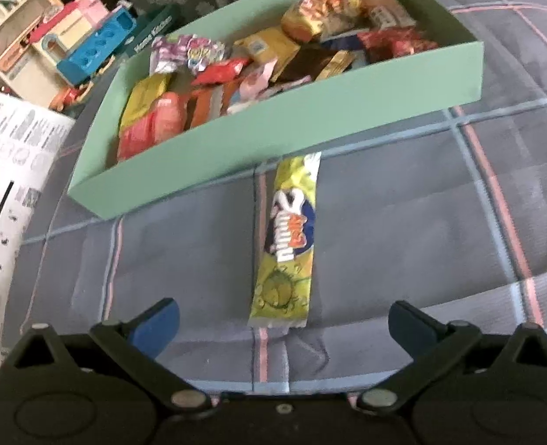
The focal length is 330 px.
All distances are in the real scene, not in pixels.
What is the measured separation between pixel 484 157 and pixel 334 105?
113mm

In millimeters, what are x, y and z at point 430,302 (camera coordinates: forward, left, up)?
(164, -88, -45)

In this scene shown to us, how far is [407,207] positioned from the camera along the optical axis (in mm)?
197

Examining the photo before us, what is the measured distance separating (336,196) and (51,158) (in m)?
0.616

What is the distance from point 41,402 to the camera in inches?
1.76

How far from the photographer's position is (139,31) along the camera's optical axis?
2.825 feet

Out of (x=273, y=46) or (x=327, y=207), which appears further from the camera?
(x=273, y=46)

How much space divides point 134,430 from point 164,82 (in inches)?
16.26

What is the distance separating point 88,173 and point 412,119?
318mm

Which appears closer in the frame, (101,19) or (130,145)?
(130,145)

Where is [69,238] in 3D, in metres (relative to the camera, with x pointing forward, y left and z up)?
(0.335, 0.245, -0.018)

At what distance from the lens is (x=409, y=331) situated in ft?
0.332

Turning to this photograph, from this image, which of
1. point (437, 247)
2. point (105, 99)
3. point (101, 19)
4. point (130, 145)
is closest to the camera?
point (437, 247)

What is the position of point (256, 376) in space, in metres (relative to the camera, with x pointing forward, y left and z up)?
(0.182, 0.011, -0.094)

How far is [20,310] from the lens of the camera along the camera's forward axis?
319 mm

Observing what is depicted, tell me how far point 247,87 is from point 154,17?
0.912 m

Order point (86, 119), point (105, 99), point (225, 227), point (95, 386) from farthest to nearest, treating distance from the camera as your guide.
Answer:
point (86, 119) → point (105, 99) → point (225, 227) → point (95, 386)

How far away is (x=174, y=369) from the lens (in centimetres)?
20.4

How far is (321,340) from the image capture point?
178 mm

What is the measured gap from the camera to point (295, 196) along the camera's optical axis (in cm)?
21.0

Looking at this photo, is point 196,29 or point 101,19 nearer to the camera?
point 196,29

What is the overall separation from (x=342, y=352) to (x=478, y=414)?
133mm

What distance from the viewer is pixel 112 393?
52 mm
